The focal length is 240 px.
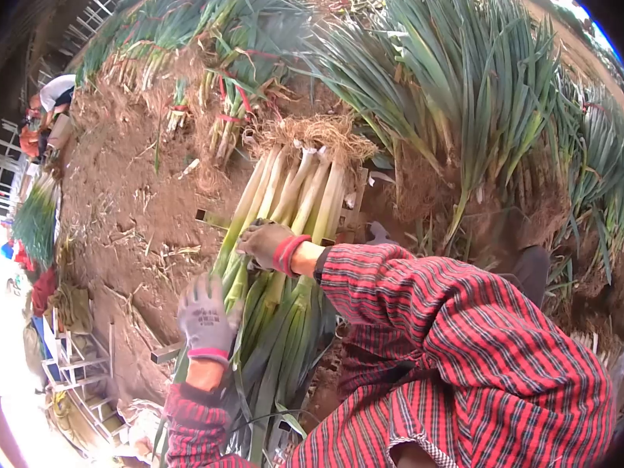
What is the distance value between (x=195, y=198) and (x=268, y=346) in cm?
83.7

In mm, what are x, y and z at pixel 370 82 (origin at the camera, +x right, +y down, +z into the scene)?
(212, -546, 722)

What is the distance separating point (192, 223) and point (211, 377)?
33.63 inches

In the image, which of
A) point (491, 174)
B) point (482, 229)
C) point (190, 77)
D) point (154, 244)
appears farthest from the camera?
point (154, 244)

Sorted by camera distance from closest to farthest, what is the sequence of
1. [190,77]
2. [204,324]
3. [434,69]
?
[204,324], [434,69], [190,77]

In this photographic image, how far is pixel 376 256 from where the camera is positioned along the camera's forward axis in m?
0.296

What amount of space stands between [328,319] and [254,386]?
0.878 feet

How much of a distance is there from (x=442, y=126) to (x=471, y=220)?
0.332 metres

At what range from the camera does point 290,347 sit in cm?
42.9

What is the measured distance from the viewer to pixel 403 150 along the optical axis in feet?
2.508

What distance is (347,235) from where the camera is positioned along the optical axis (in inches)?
25.79

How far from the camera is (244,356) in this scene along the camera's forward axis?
15.81 inches

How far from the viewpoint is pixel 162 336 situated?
2.971 feet

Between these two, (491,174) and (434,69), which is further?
(491,174)

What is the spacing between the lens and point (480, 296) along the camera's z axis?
20.0 centimetres

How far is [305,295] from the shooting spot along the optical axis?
460 millimetres

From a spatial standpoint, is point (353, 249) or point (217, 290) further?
point (217, 290)

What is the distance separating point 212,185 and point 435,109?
949 mm

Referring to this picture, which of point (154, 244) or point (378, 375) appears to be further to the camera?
point (154, 244)

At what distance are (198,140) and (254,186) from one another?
2.287ft

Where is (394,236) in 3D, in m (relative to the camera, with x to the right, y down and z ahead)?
(0.293, 0.007, 0.823)

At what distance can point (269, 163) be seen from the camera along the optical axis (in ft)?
1.953

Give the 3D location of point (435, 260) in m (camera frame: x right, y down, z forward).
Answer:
(0.155, 0.031, 0.270)
